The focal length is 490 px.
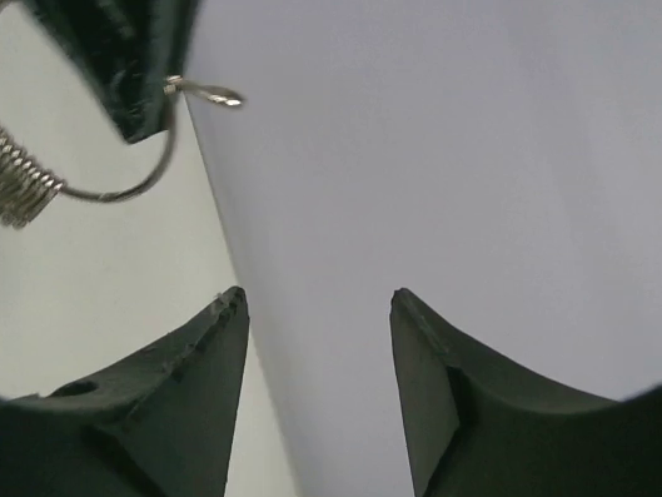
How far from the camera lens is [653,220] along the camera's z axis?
621mm

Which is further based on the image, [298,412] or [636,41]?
[298,412]

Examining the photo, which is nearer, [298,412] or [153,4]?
[153,4]

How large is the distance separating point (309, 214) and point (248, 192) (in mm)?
118

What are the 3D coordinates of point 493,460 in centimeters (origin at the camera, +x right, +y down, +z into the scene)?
(2.1, 2.7, 6.3)

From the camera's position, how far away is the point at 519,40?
653mm

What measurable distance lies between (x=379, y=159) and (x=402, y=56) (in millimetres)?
153

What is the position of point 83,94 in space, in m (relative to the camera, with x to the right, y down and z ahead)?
(-0.311, -0.193, 0.598)

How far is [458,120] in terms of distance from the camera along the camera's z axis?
0.694 metres

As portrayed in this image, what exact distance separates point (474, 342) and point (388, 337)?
67.9 cm

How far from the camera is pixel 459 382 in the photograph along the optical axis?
80mm

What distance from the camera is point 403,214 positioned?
29.00 inches

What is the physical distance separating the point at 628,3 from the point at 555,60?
10.3 centimetres

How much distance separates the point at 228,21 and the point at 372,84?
0.280 metres

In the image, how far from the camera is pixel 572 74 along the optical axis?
0.635 m

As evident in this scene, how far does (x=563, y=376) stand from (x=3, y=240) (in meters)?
0.699

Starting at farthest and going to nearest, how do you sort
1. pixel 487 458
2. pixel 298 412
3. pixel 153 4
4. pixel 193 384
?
pixel 298 412, pixel 153 4, pixel 193 384, pixel 487 458

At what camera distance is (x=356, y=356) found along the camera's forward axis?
787mm

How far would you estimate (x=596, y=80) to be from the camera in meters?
0.625

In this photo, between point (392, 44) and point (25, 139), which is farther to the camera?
point (392, 44)

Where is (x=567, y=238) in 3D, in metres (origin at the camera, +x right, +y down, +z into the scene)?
(0.320, -0.014, 0.660)

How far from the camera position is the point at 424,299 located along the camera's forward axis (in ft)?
2.424

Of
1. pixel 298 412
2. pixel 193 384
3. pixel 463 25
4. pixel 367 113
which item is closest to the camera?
pixel 193 384
